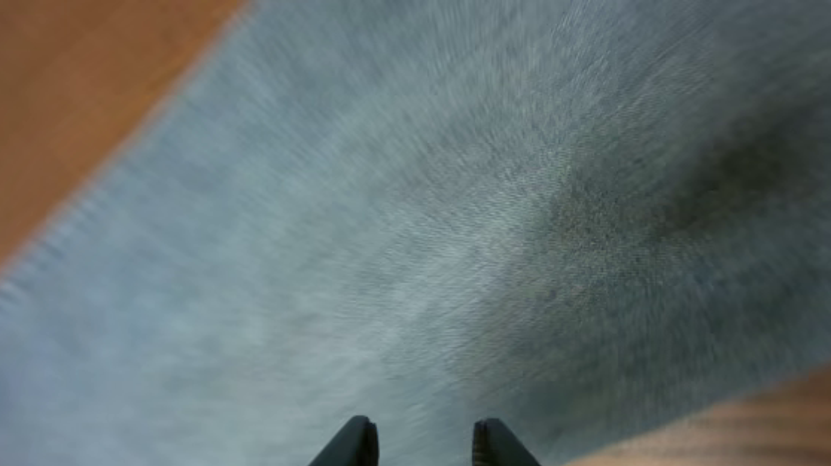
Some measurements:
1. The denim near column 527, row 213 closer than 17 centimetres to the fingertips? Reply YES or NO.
YES
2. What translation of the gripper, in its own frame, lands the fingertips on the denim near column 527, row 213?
right by 2.9 centimetres / up by 2.8 centimetres / forward by 5.8 centimetres
